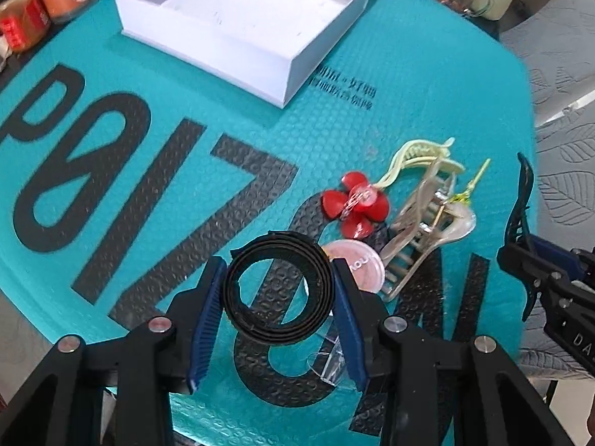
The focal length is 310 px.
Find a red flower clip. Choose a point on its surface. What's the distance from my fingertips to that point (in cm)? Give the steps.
Where the fingertips would meet: at (272, 265), depth ≈ 13.1 cm
Red flower clip: at (361, 208), depth ≈ 21.6 cm
Ahead = object depth - fingertip depth = 21.6 - 13.1 = 8.5 cm
Right of the fingertips ≈ 6.3 cm
Down from the fingertips ≈ -1.7 cm
Distance = √(ahead² + right² + down²) = √(8.5² + 6.3² + (-1.7)²) = 10.7 cm
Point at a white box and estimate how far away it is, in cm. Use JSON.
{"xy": [254, 4], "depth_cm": 33.7}
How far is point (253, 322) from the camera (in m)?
0.105
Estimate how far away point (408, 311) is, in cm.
20.9
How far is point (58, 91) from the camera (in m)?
0.265
